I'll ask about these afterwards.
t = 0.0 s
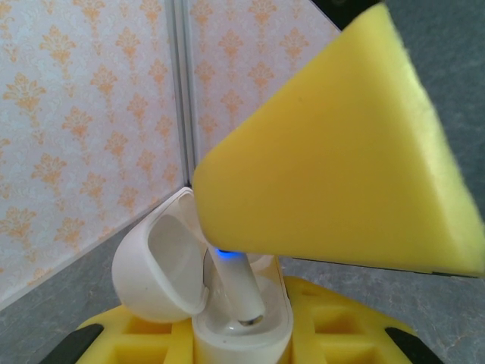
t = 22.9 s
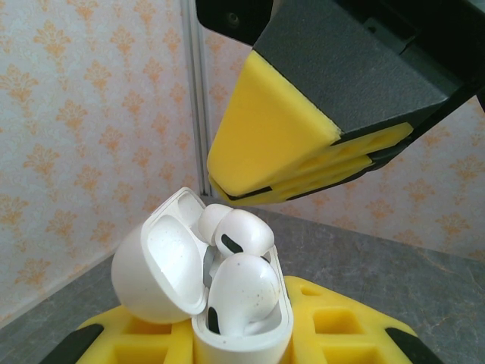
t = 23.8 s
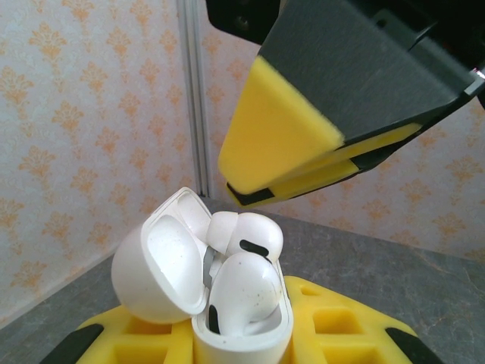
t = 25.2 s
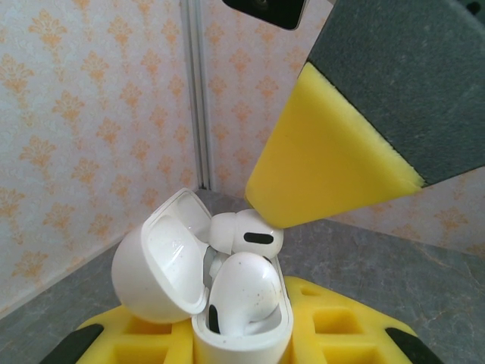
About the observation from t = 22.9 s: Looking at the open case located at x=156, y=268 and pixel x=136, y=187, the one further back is pixel x=136, y=187.
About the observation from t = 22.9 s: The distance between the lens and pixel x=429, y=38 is 9 cm.
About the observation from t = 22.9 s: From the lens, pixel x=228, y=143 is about 9 cm away.
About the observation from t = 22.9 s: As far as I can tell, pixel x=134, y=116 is 66 cm from the camera.
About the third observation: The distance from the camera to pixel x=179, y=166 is 82 cm.
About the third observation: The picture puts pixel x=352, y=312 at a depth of 7 cm.
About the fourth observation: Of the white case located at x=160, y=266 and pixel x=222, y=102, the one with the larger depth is pixel x=222, y=102.
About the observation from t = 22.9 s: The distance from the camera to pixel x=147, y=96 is 68 cm.
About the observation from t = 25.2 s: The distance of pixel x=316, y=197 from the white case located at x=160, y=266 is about 4 cm.
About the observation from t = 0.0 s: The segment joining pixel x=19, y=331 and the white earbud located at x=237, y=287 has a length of 49 cm.
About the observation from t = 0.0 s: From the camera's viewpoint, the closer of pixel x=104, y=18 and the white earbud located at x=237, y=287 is the white earbud located at x=237, y=287.
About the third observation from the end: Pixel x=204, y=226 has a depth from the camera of 8 cm.
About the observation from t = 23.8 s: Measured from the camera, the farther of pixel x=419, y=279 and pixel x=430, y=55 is pixel x=419, y=279.
